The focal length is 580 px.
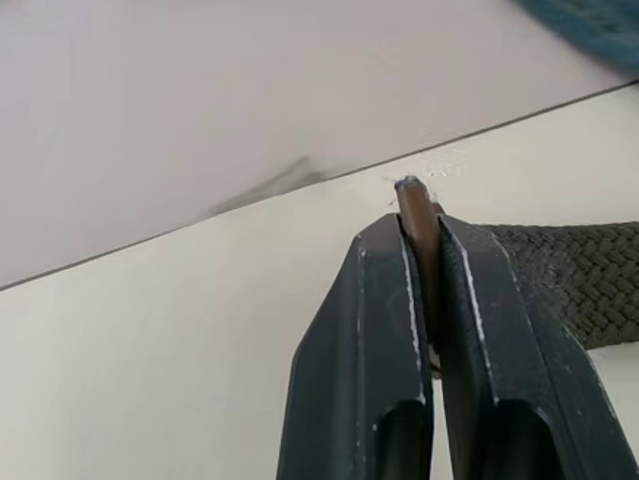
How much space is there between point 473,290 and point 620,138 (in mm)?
161

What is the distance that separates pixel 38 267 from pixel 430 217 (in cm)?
15.0

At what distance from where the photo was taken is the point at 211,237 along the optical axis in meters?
0.194

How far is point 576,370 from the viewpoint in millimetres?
63

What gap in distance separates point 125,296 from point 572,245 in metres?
0.131

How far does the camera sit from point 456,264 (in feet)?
0.250

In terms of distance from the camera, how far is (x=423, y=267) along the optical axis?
0.084 m

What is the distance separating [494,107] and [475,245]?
0.501 feet

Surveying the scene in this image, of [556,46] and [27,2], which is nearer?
[556,46]

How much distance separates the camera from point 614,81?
0.215 metres

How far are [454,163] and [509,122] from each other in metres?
0.031

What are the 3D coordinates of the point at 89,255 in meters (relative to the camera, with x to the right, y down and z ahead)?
(-0.074, 0.005, 0.195)

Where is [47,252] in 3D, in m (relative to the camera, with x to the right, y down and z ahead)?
(-0.089, 0.004, 0.198)

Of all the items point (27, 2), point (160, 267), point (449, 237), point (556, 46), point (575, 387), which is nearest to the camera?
point (575, 387)

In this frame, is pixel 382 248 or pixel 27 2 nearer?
pixel 382 248

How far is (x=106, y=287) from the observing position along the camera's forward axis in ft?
0.609

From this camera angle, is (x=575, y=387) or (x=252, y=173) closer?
(x=575, y=387)

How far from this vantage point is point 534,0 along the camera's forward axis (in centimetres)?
25.6

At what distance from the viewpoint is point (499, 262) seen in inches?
2.95

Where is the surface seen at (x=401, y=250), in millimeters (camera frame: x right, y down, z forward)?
(11, 1, 79)

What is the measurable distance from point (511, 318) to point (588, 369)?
0.40 inches

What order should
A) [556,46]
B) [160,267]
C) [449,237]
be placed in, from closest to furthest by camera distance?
[449,237] < [160,267] < [556,46]

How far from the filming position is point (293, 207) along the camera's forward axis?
19.8cm
